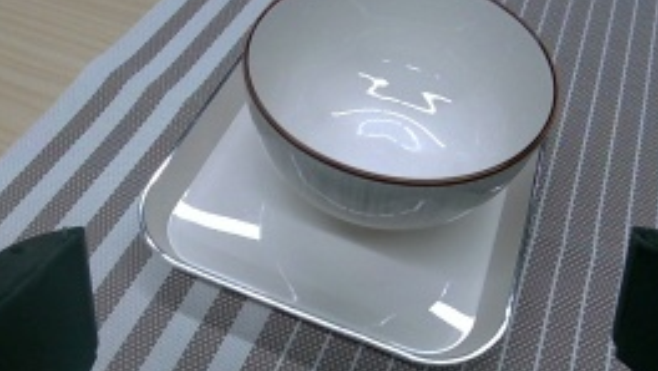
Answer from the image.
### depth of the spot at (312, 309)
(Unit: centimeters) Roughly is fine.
21 centimeters from the camera.

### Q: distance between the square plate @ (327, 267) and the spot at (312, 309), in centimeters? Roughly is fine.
Around 2 centimeters, point to point.

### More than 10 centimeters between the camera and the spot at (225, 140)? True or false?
True.

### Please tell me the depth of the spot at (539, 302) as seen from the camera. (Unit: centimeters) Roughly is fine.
About 22 centimeters.

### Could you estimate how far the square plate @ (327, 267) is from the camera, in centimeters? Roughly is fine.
Close to 22 centimeters.

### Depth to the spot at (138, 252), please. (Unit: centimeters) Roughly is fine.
Approximately 22 centimeters.

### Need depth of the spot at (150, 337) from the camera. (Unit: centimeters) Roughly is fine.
Roughly 20 centimeters.

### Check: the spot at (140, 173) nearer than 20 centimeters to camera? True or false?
False.

